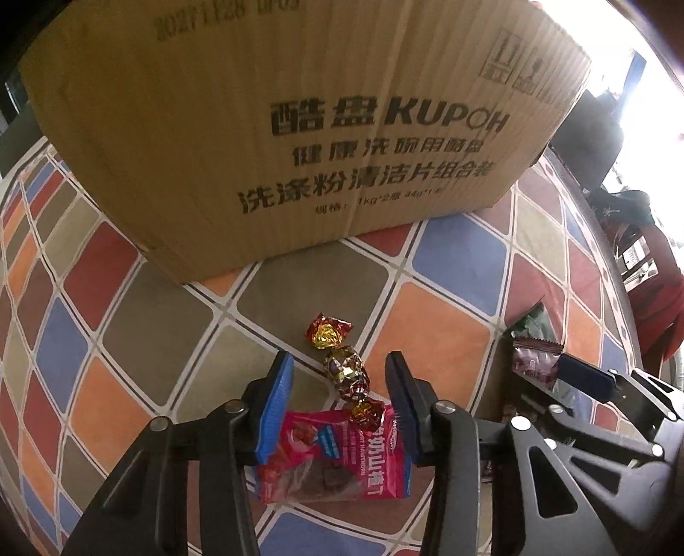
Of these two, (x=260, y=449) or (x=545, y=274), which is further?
(x=545, y=274)

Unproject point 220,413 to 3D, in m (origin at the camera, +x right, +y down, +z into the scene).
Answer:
(-0.037, 0.039, 0.071)

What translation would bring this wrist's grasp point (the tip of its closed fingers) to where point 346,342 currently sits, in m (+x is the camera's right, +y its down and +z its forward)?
(0.004, -0.008, 0.006)

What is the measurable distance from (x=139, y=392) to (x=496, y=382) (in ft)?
0.709

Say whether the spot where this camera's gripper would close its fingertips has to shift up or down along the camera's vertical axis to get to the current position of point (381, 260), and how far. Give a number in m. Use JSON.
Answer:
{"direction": "up", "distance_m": 0.053}

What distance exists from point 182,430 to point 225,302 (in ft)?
0.266

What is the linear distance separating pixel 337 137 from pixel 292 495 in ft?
0.493

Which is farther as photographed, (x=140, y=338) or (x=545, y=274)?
(x=545, y=274)

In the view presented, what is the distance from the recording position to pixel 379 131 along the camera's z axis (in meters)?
0.079

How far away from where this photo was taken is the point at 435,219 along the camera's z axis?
17.1 cm

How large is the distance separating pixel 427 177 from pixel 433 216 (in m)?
0.051

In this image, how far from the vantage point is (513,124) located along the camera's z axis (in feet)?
0.279

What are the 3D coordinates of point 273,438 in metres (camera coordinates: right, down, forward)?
(-0.022, 0.050, 0.077)

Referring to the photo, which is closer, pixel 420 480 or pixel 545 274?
pixel 420 480

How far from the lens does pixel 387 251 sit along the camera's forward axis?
0.158m

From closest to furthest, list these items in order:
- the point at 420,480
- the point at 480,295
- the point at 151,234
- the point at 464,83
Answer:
the point at 464,83 < the point at 151,234 < the point at 420,480 < the point at 480,295

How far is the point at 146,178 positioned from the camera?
0.196ft

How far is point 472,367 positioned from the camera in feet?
0.455

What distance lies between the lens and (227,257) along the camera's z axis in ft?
0.404

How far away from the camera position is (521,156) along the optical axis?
111mm

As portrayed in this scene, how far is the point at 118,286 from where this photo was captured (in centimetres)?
13.0

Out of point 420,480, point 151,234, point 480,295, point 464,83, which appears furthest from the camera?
point 480,295

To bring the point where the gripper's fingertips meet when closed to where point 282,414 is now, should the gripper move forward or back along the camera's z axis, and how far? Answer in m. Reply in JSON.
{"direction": "back", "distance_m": 0.038}

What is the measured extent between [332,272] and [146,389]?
5.16 inches

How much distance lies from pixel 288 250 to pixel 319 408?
3.35 inches

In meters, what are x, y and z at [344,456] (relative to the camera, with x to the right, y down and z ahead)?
(0.003, 0.075, 0.102)

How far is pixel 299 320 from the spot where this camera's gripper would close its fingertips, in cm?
2.9
